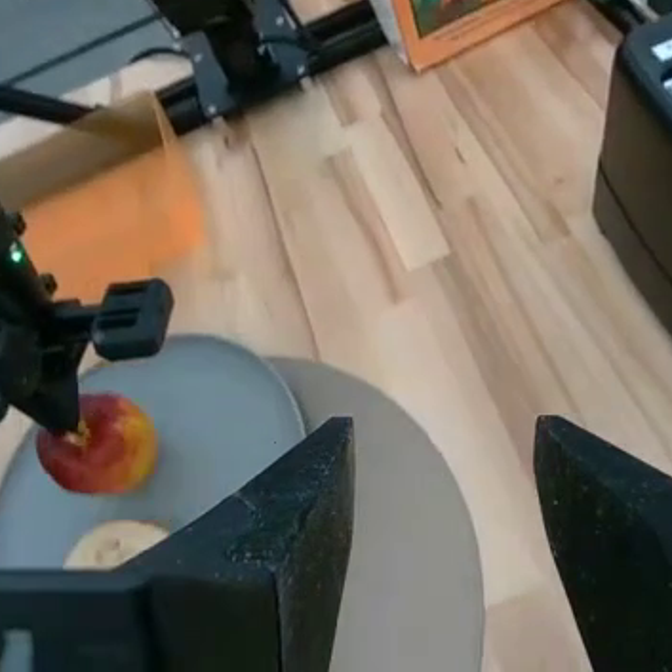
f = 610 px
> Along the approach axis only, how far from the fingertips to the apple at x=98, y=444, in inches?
Still 10.6 inches.
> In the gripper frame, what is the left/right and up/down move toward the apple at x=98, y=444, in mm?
Shift 213 millimeters left and 163 millimeters down.
